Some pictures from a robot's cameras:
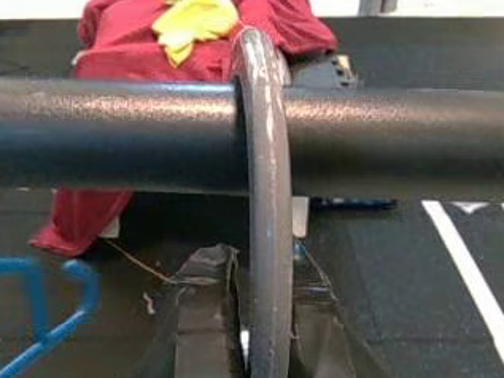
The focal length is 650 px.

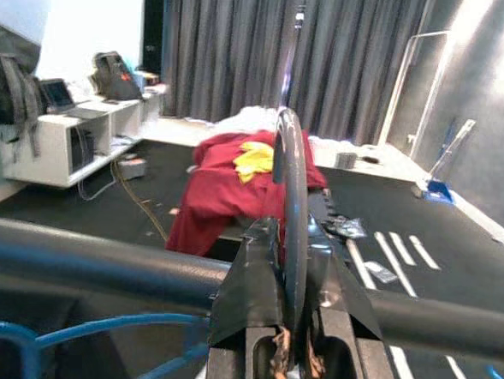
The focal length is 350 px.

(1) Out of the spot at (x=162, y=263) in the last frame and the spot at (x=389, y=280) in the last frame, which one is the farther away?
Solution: The spot at (x=389, y=280) in the last frame is the farther one.
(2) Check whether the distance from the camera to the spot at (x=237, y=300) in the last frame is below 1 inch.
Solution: No
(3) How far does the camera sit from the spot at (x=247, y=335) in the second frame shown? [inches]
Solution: Close to 2.5 inches.
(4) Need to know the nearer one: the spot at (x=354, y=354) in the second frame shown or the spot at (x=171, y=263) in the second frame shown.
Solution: The spot at (x=354, y=354) in the second frame shown is closer.
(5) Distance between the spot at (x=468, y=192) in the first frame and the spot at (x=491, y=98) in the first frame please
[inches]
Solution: 0.8 inches or so.
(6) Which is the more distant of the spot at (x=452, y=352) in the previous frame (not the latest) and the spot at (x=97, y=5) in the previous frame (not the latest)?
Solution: Probably the spot at (x=97, y=5) in the previous frame (not the latest).
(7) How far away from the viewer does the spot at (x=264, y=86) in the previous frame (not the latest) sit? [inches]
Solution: That's 3.3 inches.
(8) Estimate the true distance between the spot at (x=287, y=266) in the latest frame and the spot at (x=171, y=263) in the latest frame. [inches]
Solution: Estimated: 2.7 inches.
